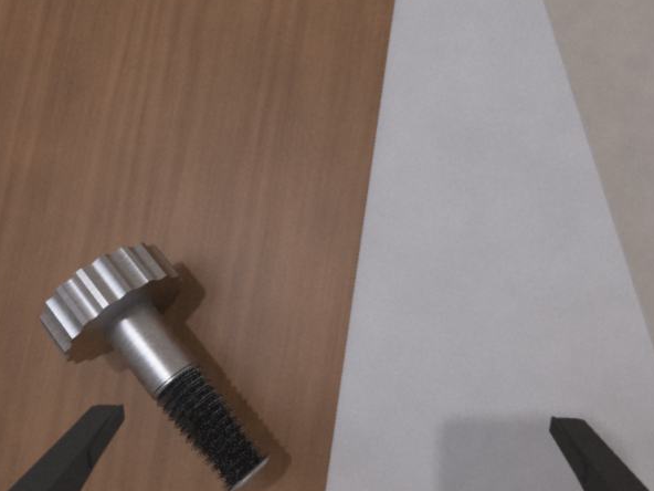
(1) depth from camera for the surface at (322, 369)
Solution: Roughly 20.2 cm.
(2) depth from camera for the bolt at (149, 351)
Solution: Roughly 17.6 cm.
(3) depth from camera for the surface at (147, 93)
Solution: Roughly 22.9 cm.
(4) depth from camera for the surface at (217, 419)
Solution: Roughly 17.5 cm.
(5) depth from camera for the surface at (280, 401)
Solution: Roughly 20.1 cm.
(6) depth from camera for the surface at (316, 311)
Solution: Roughly 20.6 cm.
